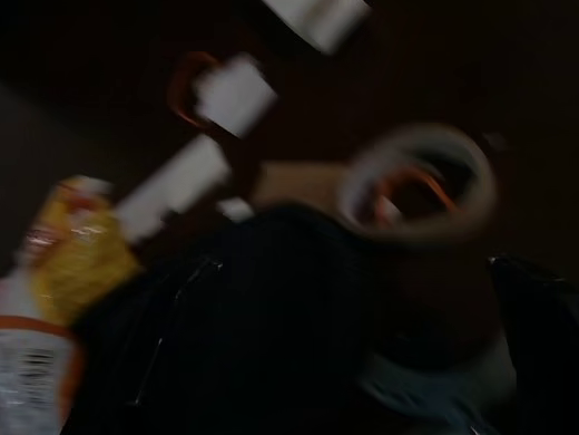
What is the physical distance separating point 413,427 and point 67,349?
137 millimetres

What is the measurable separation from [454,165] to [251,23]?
0.185 meters

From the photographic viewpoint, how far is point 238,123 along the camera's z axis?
0.888ft

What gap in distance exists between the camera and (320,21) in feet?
0.792

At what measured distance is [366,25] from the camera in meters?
0.243

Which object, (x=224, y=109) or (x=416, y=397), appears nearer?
(x=416, y=397)

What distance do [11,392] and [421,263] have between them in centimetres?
17.1

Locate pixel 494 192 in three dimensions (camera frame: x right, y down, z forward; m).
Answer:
(0.080, -0.010, 0.173)

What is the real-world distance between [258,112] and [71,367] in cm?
16.2

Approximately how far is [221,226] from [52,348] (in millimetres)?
96

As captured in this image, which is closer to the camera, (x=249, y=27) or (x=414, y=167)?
(x=414, y=167)

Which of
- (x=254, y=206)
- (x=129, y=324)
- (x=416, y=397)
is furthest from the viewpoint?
(x=254, y=206)

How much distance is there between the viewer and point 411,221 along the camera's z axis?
0.591ft

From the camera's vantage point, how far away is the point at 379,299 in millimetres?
180

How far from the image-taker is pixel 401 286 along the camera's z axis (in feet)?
0.584

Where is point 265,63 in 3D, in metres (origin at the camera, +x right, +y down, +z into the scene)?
(-0.015, -0.095, 0.277)

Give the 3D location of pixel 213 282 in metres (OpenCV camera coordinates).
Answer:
(-0.018, 0.016, 0.111)

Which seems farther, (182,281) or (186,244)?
(186,244)

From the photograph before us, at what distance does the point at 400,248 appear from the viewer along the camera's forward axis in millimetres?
185

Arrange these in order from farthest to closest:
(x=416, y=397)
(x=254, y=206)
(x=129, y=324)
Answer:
1. (x=254, y=206)
2. (x=416, y=397)
3. (x=129, y=324)

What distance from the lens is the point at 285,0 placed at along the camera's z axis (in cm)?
25.1

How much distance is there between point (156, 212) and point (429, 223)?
0.172 m

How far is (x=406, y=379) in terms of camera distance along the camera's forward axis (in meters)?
0.159
